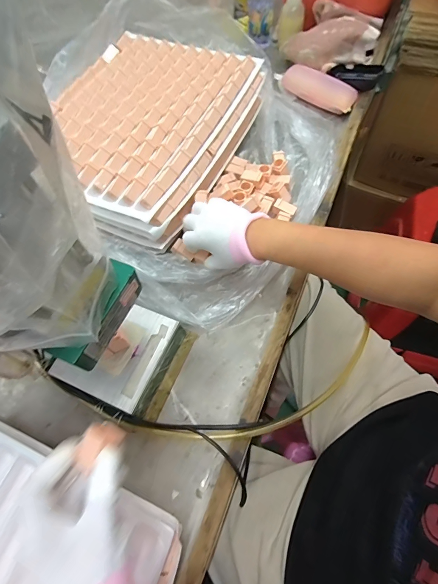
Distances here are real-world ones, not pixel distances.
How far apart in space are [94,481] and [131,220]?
32.0cm

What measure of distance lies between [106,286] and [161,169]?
272 mm

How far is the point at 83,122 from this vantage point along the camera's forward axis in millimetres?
526

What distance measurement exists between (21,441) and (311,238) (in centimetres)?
40.3

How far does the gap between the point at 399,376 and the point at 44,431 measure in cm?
51.5

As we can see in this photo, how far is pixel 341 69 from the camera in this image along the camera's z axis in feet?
2.154

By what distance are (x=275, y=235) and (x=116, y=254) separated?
220 millimetres

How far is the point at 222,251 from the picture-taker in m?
0.420

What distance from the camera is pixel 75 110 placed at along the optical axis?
1.772ft

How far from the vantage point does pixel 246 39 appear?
0.610 m

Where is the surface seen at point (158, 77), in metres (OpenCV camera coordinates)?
(-0.106, -0.377, 0.568)

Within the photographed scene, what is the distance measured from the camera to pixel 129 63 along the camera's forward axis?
0.592 m

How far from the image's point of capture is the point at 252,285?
47.7 cm

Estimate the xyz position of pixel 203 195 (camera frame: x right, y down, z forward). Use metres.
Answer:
(-0.024, -0.149, 0.500)

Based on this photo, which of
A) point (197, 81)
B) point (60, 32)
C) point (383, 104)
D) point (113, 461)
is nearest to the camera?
point (113, 461)

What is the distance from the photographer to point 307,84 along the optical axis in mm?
646

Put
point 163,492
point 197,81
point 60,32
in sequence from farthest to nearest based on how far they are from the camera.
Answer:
point 60,32, point 197,81, point 163,492

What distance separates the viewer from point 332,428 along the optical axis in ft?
1.627

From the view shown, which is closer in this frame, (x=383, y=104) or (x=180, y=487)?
(x=180, y=487)

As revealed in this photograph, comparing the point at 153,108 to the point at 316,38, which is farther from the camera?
the point at 316,38

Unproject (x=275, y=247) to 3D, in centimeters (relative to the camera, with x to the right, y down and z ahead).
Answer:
(6.8, -5.4, 39.0)

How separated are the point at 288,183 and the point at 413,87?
0.424 m

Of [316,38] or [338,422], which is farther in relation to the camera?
[316,38]
